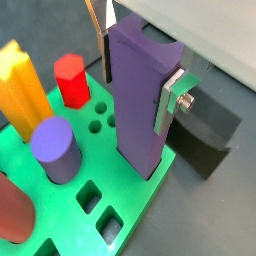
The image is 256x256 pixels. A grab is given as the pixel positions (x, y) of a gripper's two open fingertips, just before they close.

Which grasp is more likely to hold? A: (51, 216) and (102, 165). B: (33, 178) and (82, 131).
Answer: B

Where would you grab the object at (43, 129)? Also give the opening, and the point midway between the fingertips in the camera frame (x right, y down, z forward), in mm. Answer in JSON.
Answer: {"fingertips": [[35, 175], [83, 135]], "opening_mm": 72, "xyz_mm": [-88, 26, 212]}

